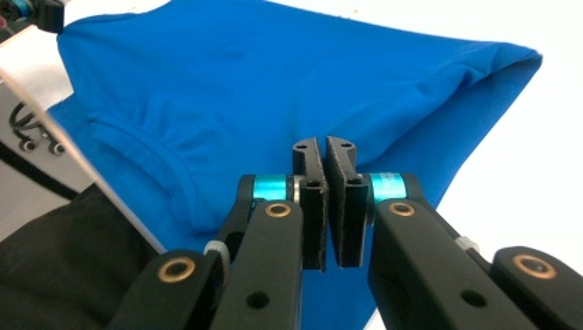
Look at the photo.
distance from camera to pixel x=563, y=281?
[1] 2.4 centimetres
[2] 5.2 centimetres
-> 2
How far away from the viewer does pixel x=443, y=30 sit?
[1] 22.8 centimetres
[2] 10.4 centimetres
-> 1
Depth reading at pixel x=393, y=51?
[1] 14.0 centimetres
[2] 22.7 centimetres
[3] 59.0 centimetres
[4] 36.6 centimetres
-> 2
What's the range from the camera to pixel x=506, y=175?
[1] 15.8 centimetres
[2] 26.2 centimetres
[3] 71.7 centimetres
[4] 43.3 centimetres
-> 1
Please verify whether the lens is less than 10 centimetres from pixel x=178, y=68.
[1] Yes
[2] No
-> 2
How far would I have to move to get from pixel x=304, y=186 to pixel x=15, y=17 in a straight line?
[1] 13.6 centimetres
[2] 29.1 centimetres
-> 2
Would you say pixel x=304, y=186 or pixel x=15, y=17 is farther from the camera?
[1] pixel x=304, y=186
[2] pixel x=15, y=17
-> 2
